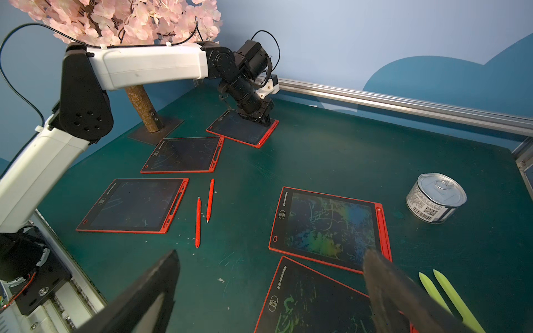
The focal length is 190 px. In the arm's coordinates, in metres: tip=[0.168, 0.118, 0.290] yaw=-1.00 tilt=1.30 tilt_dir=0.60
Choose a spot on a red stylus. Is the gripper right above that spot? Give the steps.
Red stylus: pixel (198, 204)
Where the gripper would land: below the image
Error right in the image: about -0.195 m
Error up in the image: about 0.229 m
Image right, in the arm's axes = (cos(yaw), sin(yaw)) = (cos(-1.00), sin(-1.00)) = (0.540, -0.841)
Image up, in the arm's axes = (-sin(yaw), cos(yaw)) = (0.841, 0.540)
Move = error right * image right + error up * image up = -0.195 * (0.540, -0.841) + 0.229 * (0.841, 0.540) = (0.087, 0.288) m
Goal = tip + move = (0.168, 0.118) + (0.087, 0.288) = (0.255, 0.406) m
Distance to move = sqrt(0.087^2 + 0.288^2) = 0.301 m
Lined up (within 0.02 m)? 0.301 >= 0.02, so no
